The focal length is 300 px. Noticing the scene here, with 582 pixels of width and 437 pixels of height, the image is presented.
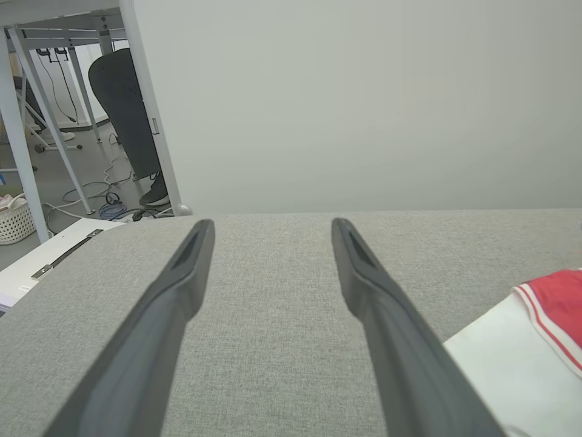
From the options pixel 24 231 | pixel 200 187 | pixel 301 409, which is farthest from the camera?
pixel 24 231

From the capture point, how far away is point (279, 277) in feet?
0.979

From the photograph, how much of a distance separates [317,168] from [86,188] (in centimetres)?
134.5

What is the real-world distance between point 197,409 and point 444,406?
0.634ft

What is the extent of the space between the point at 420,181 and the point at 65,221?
129.5 cm

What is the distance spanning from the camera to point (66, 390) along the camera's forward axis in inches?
8.09

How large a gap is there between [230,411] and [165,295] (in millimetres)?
165

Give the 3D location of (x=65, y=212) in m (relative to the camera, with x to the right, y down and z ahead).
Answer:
(-0.971, -0.026, 1.173)

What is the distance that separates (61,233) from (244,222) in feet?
2.154

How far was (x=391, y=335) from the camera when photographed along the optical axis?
0.220 ft

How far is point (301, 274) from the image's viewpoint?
11.83 inches

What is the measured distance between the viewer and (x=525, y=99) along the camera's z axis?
0.541 m

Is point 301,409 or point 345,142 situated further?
point 345,142

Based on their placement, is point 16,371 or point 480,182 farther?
point 480,182

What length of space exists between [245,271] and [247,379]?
0.380 ft

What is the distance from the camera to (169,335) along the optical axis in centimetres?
6.7

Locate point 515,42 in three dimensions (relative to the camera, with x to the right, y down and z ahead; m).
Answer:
(0.366, -0.287, 0.494)

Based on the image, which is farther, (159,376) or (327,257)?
(327,257)

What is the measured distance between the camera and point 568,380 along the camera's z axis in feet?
0.669

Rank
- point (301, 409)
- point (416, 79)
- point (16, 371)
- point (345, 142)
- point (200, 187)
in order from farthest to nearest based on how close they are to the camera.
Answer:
point (200, 187) → point (345, 142) → point (416, 79) → point (16, 371) → point (301, 409)

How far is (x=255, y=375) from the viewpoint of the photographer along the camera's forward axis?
0.704ft

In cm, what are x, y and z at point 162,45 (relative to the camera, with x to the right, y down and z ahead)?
(-23.6, -32.0, 51.1)

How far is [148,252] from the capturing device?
35.5 cm
